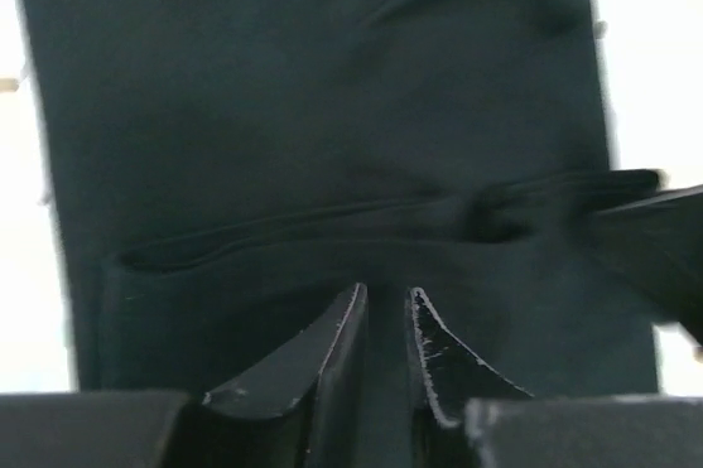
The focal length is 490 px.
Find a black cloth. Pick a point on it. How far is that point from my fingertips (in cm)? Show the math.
Where the fingertips would meet: at (384, 296), depth ≈ 14.8 cm
Black cloth: at (346, 96), depth ≈ 17.8 cm
Forward = object depth − fingertip depth = 17.8 − 14.8 = 3.0 cm
Right of the fingertips ≈ -1.6 cm
Down from the fingertips ≈ -6.7 cm
Total distance = √(forward² + right² + down²) = √(3.0² + (-1.6)² + (-6.7)²) = 7.5 cm
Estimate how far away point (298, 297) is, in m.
0.17
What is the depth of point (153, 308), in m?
0.15
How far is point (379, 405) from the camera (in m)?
0.19
